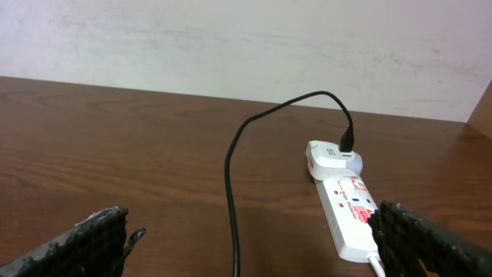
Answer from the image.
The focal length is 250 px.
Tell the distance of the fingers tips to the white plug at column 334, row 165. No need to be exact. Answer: 27 cm
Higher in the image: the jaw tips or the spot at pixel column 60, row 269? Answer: the jaw tips
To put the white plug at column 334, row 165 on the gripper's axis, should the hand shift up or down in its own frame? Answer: down
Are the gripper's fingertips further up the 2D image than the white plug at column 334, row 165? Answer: no
